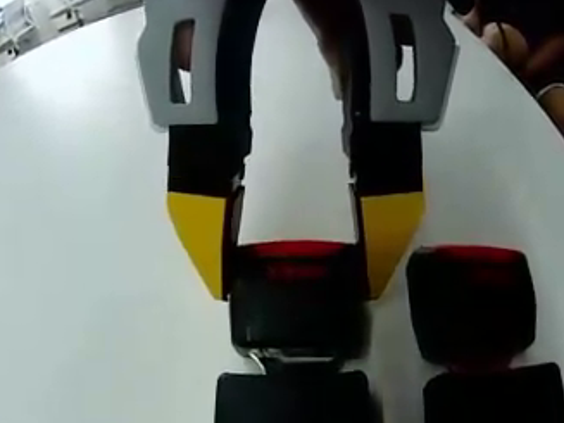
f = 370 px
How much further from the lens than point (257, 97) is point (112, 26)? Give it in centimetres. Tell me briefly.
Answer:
Something like 23.8 centimetres.
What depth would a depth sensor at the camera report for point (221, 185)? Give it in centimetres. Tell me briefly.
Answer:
About 12.0 centimetres from the camera.
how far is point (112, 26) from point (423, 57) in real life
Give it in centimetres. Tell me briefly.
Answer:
58.4 centimetres
